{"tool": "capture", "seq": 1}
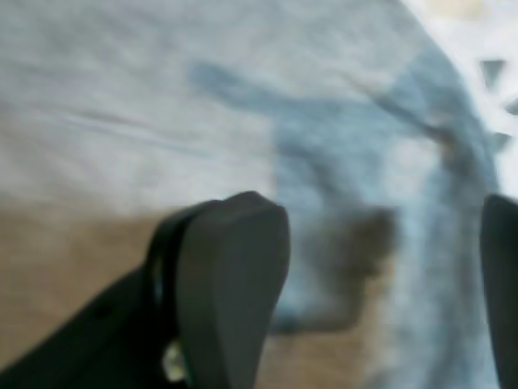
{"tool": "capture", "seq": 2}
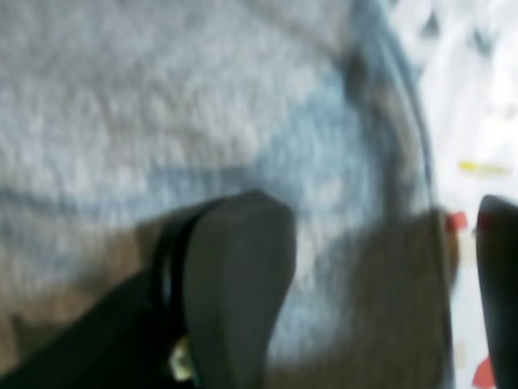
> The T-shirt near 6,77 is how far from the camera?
approximately 11.2 centimeters
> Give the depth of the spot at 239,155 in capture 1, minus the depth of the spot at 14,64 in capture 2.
4.0 centimeters
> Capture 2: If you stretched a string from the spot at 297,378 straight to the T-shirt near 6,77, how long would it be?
approximately 8.5 centimeters
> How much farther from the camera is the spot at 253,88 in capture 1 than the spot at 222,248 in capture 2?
6.9 centimeters
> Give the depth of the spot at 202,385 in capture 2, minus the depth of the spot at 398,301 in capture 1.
-6.0 centimeters
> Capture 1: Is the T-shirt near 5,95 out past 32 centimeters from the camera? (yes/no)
no
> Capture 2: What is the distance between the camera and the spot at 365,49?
approximately 10.7 centimeters
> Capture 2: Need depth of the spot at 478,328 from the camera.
approximately 11.0 centimeters
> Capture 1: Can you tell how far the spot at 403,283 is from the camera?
approximately 14.3 centimeters
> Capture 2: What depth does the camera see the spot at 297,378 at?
approximately 11.2 centimeters
